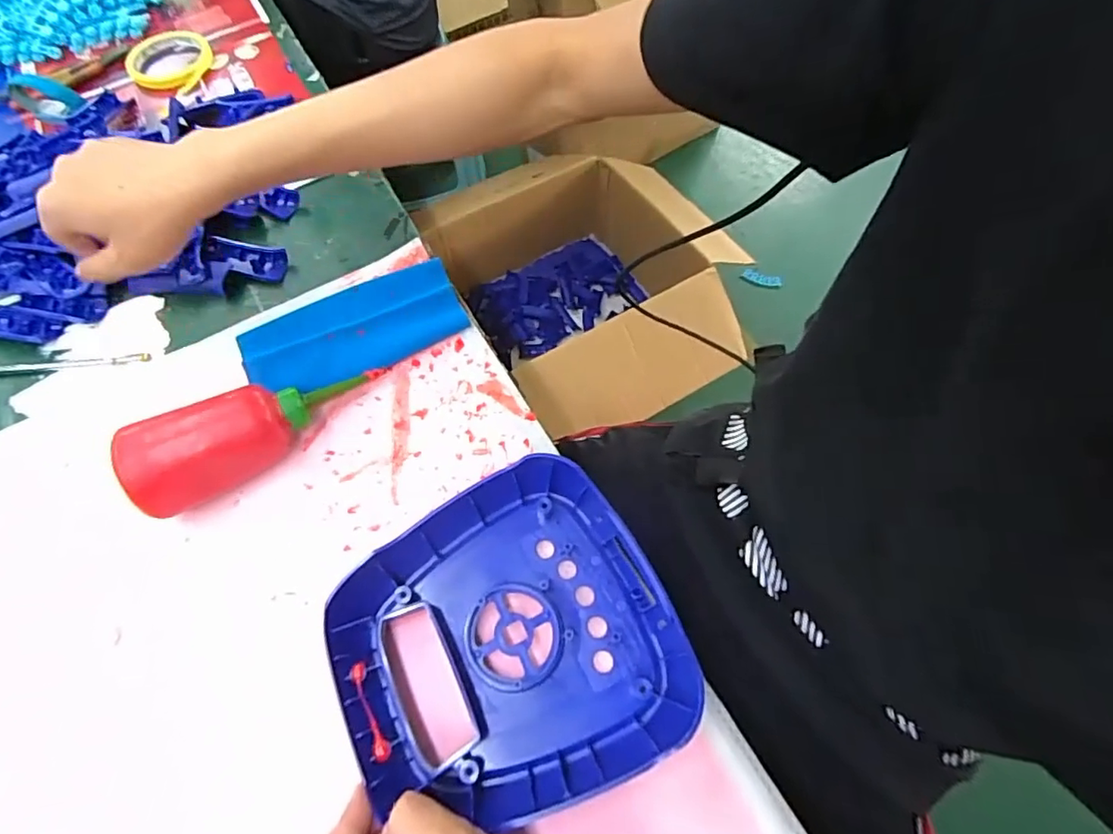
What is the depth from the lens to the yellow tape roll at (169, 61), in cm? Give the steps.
Edges: (124, 62), (214, 62)
True size parallel to the image plane ≈ 10.4 cm
Size in the image = 214 − 124 = 90 px
Focal length ≈ 560 px
Distance = focal length × true size / size in the image = 560 × 10.4 / 90 = 64.7 cm
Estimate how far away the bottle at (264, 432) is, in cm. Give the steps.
Edges: (111, 463), (387, 372)
True size parallel to the image plane ≈ 19.8 cm
Size in the image = √((387 − 111)² + (463 − 372)²) = 291 px
Distance = focal length × true size / size in the image = 560 × 19.8 / 291 = 38.1 cm
